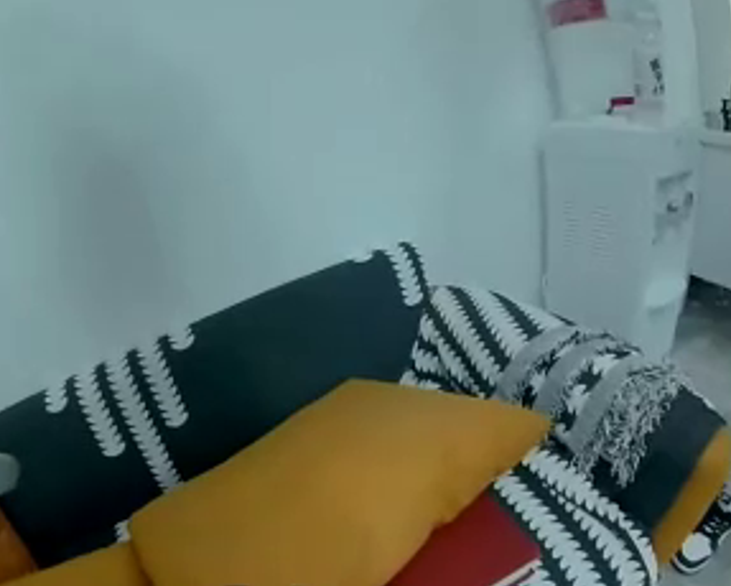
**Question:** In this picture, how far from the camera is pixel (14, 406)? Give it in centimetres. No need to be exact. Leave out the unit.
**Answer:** 51

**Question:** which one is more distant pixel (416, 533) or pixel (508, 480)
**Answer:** pixel (508, 480)

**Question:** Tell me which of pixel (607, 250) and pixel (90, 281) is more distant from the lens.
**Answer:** pixel (607, 250)

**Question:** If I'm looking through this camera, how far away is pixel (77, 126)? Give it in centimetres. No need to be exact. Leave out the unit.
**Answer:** 52

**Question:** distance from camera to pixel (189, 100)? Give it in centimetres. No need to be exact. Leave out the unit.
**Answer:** 61

